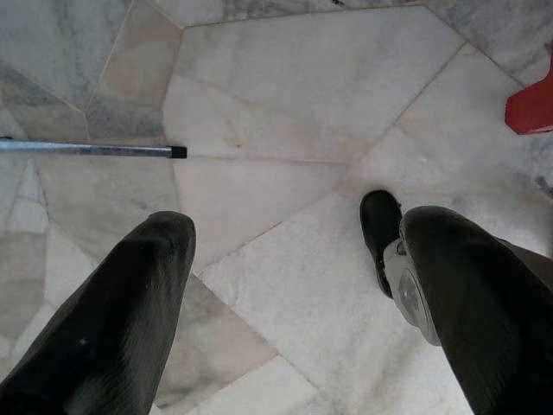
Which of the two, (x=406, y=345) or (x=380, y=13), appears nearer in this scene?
(x=380, y=13)

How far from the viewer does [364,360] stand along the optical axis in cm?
66.6

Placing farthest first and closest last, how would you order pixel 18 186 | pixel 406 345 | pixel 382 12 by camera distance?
pixel 18 186, pixel 406 345, pixel 382 12

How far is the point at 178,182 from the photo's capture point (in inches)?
27.11

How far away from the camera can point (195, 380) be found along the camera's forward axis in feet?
2.441

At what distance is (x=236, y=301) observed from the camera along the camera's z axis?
69.9cm

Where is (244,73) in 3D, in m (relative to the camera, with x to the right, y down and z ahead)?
(-0.062, -0.243, 0.636)

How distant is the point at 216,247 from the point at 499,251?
0.647m

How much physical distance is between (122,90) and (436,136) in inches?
23.41

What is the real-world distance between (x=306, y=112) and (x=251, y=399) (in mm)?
589

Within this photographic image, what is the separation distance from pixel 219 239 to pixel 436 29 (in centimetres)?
53.3

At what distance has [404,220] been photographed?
0.107m

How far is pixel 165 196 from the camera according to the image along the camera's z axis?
697 millimetres

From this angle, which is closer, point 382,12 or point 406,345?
point 382,12

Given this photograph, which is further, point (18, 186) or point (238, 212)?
point (18, 186)

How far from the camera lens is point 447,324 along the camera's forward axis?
0.079m

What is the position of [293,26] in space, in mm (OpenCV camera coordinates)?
(25, -317, 610)

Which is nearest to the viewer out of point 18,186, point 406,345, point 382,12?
point 382,12

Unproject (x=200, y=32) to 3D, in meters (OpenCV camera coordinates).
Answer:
(-0.144, -0.321, 0.639)

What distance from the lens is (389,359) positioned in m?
0.656

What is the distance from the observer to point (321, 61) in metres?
0.610

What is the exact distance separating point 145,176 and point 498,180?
65.0cm

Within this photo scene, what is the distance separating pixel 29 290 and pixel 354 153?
790mm
